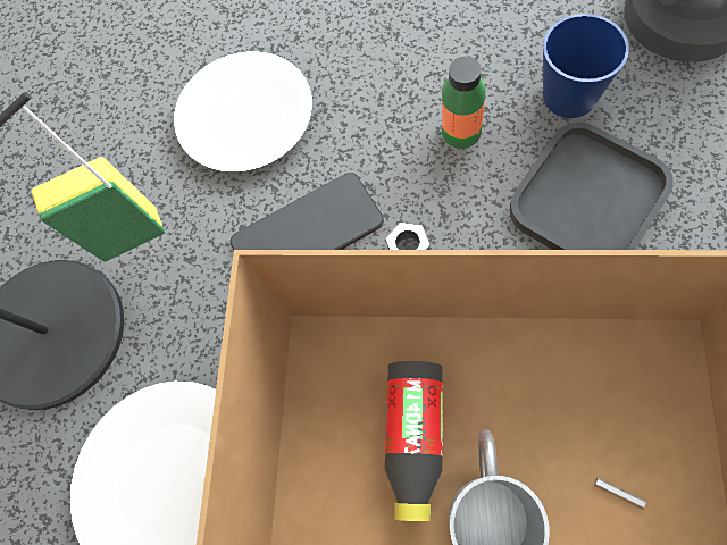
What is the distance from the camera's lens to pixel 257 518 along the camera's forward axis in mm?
497

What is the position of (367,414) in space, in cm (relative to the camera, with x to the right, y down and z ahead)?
(0.4, 13.3, 56.4)

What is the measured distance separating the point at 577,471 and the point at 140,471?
0.400m

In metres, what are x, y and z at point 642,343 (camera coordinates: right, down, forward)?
(0.261, 0.066, 0.554)

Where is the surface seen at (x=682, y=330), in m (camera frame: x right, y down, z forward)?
(0.299, 0.055, 0.553)

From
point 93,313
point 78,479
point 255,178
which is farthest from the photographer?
point 255,178

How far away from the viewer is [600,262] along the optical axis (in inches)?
16.88

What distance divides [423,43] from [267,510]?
528 mm

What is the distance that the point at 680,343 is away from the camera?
550 mm

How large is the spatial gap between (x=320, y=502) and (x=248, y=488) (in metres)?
0.094

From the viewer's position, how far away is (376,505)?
53.6 centimetres

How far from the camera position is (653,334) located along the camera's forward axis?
0.556m

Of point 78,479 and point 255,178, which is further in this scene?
point 255,178

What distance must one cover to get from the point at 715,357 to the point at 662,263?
16.0 centimetres

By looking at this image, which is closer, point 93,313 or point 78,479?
point 78,479

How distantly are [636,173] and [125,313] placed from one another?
21.56 inches

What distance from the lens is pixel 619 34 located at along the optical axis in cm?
58.4

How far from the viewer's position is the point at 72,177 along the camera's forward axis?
0.486m

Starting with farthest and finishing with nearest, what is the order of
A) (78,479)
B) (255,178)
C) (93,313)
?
(255,178) > (93,313) > (78,479)

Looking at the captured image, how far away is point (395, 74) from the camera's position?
69.2 centimetres

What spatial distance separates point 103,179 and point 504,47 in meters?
0.462

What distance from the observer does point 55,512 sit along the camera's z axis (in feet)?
1.878
